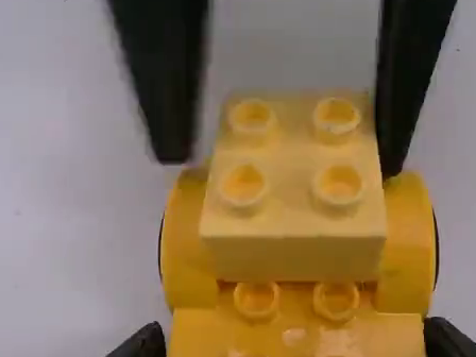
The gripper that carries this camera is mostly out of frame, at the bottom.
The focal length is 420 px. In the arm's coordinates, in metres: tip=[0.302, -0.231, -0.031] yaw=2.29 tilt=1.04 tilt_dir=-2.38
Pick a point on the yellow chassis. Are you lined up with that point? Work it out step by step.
Yellow chassis: at (294, 343)
Going straight down, the gripper lands at: (294, 343)
Error right in the picture ≈ 0.001 m
Error up in the picture ≈ -0.002 m
Picture right, in the arm's axes = (cos(yaw), sin(yaw)) = (cos(2.29), sin(2.29)) = (-0.659, 0.752)
Picture up, in the arm's axes = (-sin(yaw), cos(yaw)) = (-0.752, -0.659)
Move = error right × picture right + error up × picture up = 0.001 × (-0.659, 0.752) + (-0.002) × (-0.752, -0.659) = (0.001, 0.002) m
Target = tip + move = (0.302, -0.231) + (0.001, 0.002) = (0.303, -0.229) m
Length of the move = √(0.001² + 0.002²) = 0.002 m
Lined up (within 0.02 m)? 0.002 < 0.02, so yes
